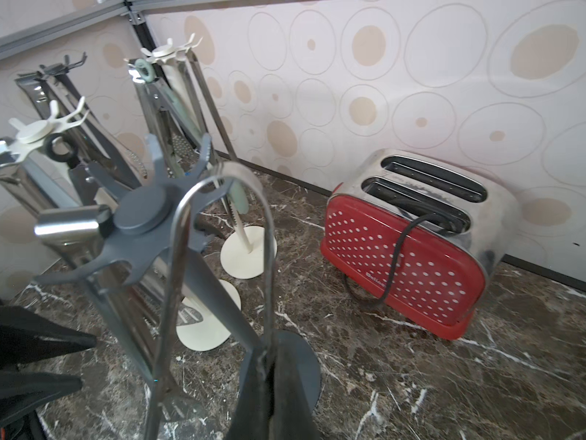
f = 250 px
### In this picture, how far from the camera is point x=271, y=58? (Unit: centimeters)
54.6

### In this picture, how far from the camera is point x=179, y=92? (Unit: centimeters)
29.6

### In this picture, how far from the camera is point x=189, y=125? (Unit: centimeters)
32.2

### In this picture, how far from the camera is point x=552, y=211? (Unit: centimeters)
45.3

